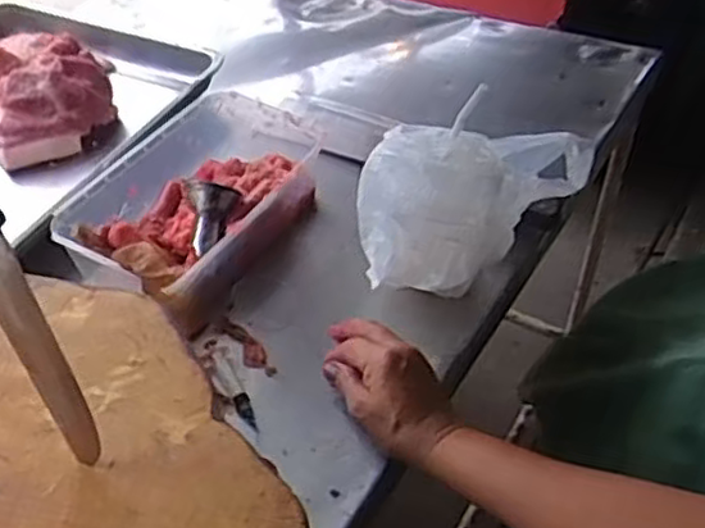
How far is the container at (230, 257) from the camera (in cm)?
82.1
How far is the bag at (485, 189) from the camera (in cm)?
73.1
